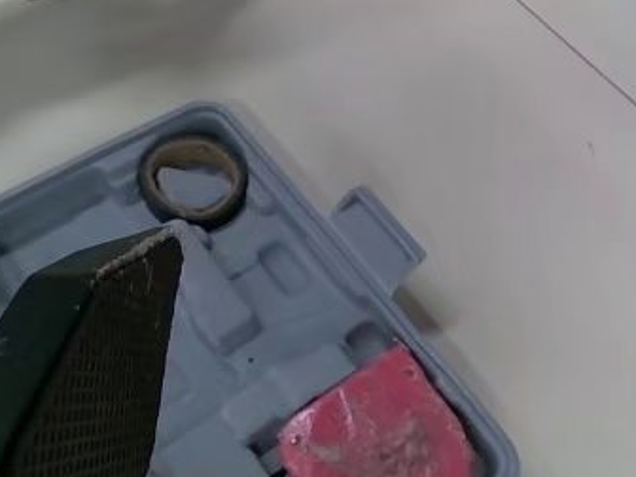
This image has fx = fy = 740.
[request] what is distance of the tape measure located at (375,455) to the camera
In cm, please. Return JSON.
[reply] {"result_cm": 25.2}
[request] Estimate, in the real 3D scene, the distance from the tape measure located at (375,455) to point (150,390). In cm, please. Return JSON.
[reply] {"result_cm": 17.5}
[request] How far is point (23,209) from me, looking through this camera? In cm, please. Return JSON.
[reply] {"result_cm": 29.3}
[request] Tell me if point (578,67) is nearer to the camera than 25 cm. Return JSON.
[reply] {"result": false}
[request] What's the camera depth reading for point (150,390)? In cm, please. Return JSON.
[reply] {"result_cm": 9.0}
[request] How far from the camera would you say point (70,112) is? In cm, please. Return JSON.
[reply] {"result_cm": 34.3}
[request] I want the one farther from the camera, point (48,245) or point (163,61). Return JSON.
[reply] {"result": "point (163,61)"}
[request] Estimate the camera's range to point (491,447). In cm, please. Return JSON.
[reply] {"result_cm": 25.9}
